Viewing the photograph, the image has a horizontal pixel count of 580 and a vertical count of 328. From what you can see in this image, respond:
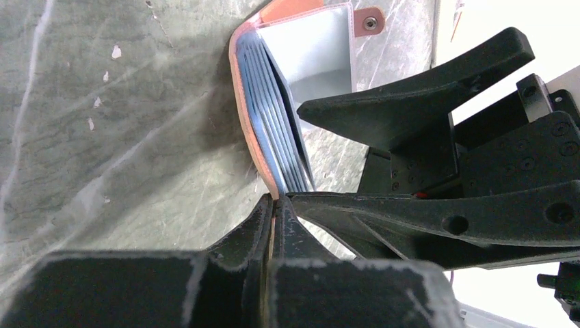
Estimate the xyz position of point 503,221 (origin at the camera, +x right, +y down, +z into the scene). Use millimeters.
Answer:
(81, 21, 110)

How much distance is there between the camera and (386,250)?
165 millimetres

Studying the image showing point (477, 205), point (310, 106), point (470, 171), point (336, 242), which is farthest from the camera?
point (336, 242)

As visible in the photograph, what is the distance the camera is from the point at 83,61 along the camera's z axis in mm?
106

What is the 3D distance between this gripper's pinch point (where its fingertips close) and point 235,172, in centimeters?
5.7

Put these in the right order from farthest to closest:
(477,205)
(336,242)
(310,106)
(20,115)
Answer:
(336,242)
(310,106)
(477,205)
(20,115)

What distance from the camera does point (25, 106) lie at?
3.80 inches

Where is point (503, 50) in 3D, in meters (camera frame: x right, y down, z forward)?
(0.106, -0.057, 0.144)

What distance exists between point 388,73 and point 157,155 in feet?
1.10

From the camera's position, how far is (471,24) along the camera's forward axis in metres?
0.64

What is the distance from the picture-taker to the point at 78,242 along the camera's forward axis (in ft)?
0.41

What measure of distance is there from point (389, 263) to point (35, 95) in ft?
0.40

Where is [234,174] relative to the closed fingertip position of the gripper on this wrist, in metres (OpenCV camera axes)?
(-0.030, -0.012, 0.047)

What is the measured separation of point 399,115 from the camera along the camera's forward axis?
0.18 meters

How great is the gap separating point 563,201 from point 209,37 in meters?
0.16

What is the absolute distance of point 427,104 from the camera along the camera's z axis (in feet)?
0.55

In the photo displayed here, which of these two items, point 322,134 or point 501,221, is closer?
point 501,221

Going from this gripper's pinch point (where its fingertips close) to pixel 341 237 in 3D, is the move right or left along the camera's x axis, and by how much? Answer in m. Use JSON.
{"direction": "right", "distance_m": 0.035}

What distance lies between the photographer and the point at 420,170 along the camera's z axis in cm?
18.1

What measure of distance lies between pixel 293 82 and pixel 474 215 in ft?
0.44

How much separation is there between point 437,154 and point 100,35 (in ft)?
0.58

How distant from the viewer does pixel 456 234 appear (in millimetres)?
120

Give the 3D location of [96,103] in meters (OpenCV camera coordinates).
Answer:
(-0.075, -0.024, 0.114)

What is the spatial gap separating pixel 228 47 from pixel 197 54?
2.0 cm

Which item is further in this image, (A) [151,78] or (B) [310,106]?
(B) [310,106]

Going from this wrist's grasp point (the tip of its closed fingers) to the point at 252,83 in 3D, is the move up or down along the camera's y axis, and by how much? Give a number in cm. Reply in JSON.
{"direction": "up", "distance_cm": 5.8}
